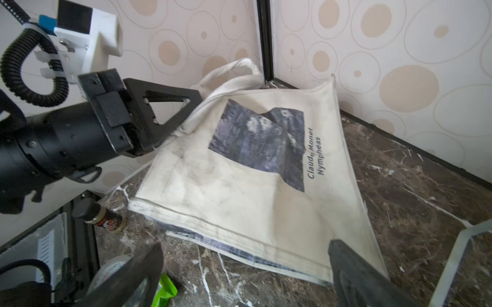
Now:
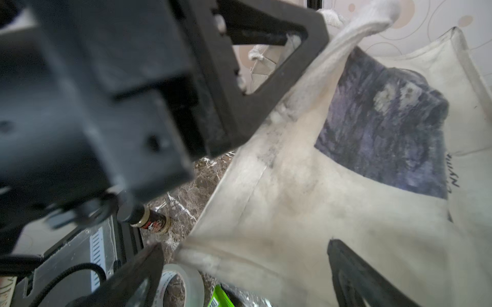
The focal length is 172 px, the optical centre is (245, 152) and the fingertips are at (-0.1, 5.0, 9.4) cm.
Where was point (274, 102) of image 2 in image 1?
[172, 127]
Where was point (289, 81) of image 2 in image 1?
[180, 118]
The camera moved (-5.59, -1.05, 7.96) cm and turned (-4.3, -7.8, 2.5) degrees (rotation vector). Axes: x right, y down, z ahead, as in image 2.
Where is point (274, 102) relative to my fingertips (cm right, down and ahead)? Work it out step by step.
In image 1: (172, 127)
Lens distortion: small
Without the rotation = (172, 127) rotated by (4.3, 7.8, -2.5) degrees = (196, 118)
Disparity in x = 196 - 274 = -78 px
Pixels from centre = 196 - 245 = -49 px
Depth = (focal length * move right - pixels from centre * move ahead) / disparity = (172 * (-5.59) - (-49) * 7.96) / (-78) = (-961.48 - (-390.04)) / (-78) = -571.44 / (-78) = 7.3 cm
Right of the camera = (x - centre x) * depth / focal length = (274 - 245) * 7.3 / 172 = 1.2 cm
Down from the camera = (y - centre y) * depth / focal length = (102 - 152) * 7.3 / 172 = -2.1 cm
Offset = (right, down, depth) - fingertips = (1.2, -2.1, 7.3) - (-0.1, 5.0, 9.4) = (1.3, -7.1, -2.1) cm
Would closing now pinch that exact spot? no
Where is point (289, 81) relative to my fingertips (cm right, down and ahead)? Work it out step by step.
In image 1: (180, 118)
Lens distortion: small
Without the rotation = (180, 118) rotated by (4.3, 7.8, -2.5) degrees = (203, 108)
Disparity in x = 203 - 289 = -86 px
Pixels from centre = 203 - 245 = -42 px
Depth = (focal length * move right - pixels from centre * move ahead) / disparity = (172 * (-5.59) - (-42) * 7.96) / (-86) = (-961.48 - (-334.32)) / (-86) = -627.16 / (-86) = 7.3 cm
Right of the camera ~ 1.8 cm
Down from the camera ~ -2.8 cm
Offset = (right, down, depth) - fingertips = (1.8, -2.8, 7.3) - (-0.1, 5.0, 9.4) = (1.9, -7.8, -2.1) cm
Would closing now pinch that exact spot? no
